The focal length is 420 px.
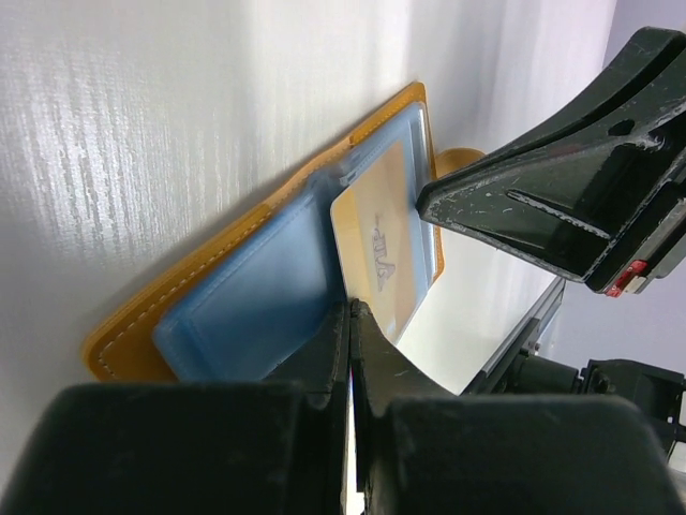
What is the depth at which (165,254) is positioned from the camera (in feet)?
0.33

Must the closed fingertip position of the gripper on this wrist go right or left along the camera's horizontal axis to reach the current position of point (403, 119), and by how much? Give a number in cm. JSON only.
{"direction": "right", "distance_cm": 2.0}

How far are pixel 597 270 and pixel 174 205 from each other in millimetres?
173

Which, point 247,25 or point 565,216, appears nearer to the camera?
point 247,25

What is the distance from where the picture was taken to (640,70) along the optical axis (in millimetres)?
168

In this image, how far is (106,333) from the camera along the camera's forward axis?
8.9 centimetres

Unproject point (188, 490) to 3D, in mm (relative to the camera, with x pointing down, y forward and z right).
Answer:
(16, 29, -11)

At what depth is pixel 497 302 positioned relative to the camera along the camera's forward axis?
373mm

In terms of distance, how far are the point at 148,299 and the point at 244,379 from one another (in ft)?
0.12

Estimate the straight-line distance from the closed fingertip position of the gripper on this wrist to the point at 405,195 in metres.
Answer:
0.06

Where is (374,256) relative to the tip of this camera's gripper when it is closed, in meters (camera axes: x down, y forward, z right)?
(-0.020, 0.011, 0.009)

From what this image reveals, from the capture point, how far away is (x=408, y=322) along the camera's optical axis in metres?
0.20

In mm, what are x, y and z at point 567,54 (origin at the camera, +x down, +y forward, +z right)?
(-186, 378, 200)

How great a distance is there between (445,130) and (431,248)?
0.193 ft

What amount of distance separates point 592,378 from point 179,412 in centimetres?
46.7

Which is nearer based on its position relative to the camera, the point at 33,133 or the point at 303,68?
the point at 33,133

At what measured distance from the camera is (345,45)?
13.5cm

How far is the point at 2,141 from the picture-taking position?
0.07m

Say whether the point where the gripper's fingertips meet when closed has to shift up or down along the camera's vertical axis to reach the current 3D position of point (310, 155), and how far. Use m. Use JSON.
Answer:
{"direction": "up", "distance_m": 0.052}

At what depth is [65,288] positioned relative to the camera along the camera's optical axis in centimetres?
8.4

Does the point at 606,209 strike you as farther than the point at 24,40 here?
Yes

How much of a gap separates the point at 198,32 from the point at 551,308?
654 millimetres

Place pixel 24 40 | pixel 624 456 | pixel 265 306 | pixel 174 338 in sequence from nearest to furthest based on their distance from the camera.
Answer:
pixel 624 456, pixel 24 40, pixel 174 338, pixel 265 306

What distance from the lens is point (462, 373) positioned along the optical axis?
0.33 m

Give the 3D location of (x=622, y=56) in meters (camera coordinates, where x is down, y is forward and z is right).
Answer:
(-0.087, 0.178, 0.117)

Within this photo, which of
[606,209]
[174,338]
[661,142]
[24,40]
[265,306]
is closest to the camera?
[24,40]

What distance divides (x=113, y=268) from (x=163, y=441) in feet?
0.23
